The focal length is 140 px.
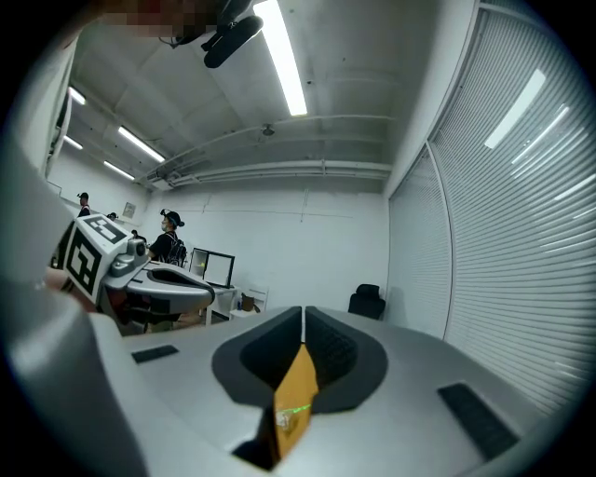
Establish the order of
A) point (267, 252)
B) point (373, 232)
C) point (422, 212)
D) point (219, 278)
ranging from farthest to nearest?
1. point (267, 252)
2. point (373, 232)
3. point (219, 278)
4. point (422, 212)

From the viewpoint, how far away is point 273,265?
8.001 ft

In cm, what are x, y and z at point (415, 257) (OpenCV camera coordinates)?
(111.4, 19.5, 111.0)

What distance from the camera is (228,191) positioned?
3.182 metres

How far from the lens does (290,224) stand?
255.4 centimetres

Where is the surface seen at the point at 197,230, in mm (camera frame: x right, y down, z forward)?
(-2563, -168, 3106)

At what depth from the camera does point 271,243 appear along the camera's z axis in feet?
8.358

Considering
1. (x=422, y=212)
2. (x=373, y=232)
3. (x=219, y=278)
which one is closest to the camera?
(x=422, y=212)

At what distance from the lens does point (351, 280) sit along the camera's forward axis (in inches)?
81.60

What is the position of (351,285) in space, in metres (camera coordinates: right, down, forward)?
(0.817, 0.755, 2.055)

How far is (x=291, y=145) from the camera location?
8.864 ft

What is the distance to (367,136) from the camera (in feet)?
6.440

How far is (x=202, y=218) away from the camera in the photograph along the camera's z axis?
10.423ft

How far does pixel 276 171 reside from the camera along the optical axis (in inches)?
92.39

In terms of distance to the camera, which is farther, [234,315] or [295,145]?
[295,145]

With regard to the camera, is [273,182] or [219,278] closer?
[219,278]

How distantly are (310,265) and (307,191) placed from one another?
142.2 cm

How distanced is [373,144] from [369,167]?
1049 mm

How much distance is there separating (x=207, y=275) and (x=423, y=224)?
2667 mm

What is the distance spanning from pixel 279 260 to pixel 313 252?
603 millimetres

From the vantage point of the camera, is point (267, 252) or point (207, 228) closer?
point (267, 252)

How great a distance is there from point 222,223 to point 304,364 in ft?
10.249

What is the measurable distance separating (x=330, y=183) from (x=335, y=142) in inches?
35.57
